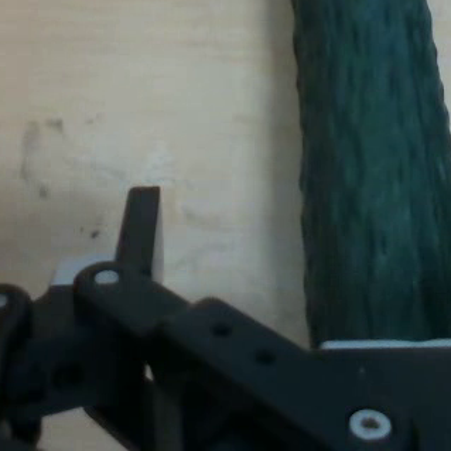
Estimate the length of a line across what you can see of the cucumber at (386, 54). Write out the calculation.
Physical span: about 3.5 cm
Edge pixels: (296, 60), (436, 51)
Span in the image = sqrt((436 - 296)^2 + (60 - 51)^2) = 140 px
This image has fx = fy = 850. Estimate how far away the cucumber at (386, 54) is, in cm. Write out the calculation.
Depth = focal length * physical span / span in the image = 850 * 3.5 / 140 = 21.2 cm
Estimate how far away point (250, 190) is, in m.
0.23
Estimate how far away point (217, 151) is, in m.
0.24
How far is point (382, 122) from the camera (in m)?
0.20
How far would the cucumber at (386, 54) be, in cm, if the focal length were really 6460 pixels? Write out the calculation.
Depth = focal length * physical span / span in the image = 6460 * 3.5 / 140 = 161.5 cm
